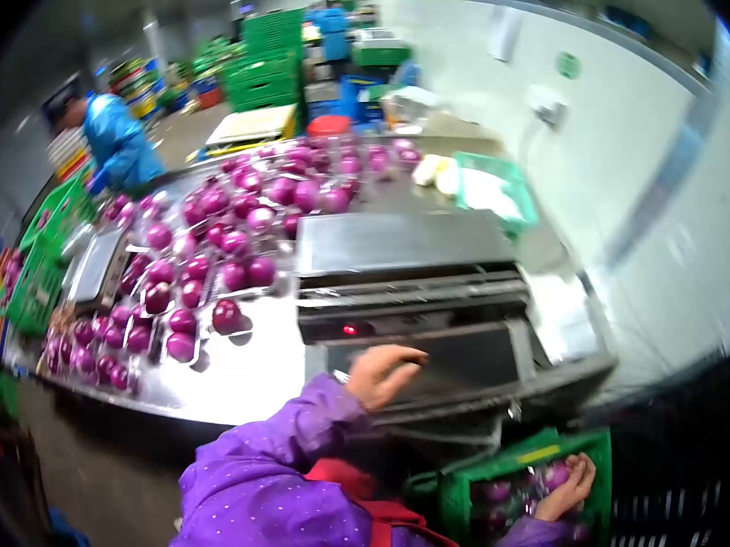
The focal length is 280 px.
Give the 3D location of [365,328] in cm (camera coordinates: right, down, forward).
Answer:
(0.1, 10.7, 54.1)

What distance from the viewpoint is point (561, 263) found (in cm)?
76.9

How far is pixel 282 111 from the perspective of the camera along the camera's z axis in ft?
5.17

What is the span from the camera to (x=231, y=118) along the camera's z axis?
5.059ft

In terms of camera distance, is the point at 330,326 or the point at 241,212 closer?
the point at 330,326

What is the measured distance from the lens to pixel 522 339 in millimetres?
521

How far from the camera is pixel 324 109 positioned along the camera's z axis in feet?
6.98

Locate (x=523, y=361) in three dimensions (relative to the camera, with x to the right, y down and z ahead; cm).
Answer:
(33.3, 18.5, 50.4)

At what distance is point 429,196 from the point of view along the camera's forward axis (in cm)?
94.5

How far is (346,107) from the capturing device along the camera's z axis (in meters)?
2.11

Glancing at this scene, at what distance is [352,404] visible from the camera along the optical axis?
1.042 feet

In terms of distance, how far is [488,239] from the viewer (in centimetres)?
59.4

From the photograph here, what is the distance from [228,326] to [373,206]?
59.5cm

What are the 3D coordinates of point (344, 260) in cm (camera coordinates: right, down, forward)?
(-4.0, -2.6, 56.3)

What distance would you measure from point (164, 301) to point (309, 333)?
42.4 cm

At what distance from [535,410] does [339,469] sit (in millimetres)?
644

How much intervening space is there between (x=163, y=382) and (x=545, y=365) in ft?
3.16

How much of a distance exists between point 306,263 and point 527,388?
54.4 centimetres

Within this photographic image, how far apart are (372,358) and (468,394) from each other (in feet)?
0.99
